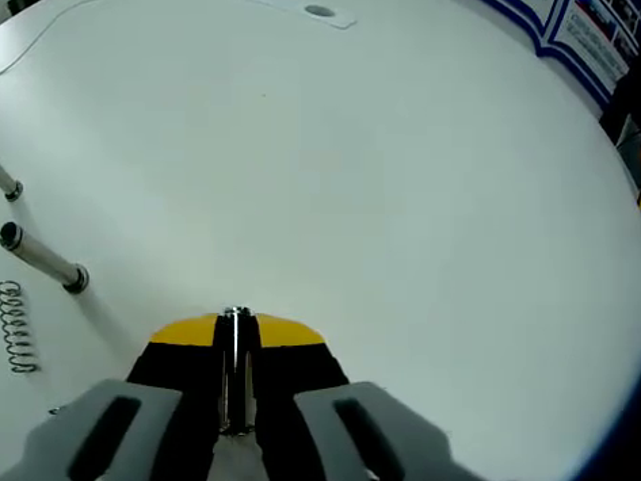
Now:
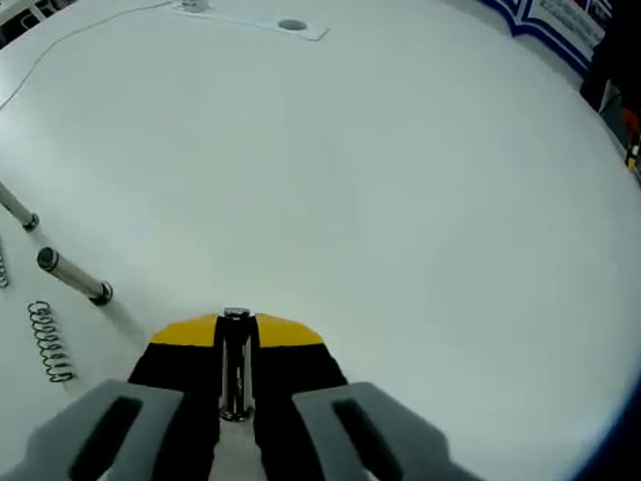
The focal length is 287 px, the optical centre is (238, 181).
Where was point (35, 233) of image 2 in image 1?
[17, 204]
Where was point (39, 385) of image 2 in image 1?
[3, 375]
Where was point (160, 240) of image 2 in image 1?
[149, 226]
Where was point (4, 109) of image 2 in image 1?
[9, 72]
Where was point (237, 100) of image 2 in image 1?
[254, 80]
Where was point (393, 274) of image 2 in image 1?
[409, 293]
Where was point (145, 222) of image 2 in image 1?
[135, 204]
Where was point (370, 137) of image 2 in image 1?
[396, 136]
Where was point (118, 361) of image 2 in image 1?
[88, 355]
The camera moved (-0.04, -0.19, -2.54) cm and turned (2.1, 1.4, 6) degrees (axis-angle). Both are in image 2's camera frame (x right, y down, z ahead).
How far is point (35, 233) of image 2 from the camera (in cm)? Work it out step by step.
Same point in image 1: (17, 204)
Lens distortion: too large to triangulate
Estimated depth ≈ 17.8 cm
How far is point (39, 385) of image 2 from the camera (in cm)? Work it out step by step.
Same point in image 1: (3, 375)
Lens distortion: too large to triangulate
Estimated depth ≈ 11.1 cm
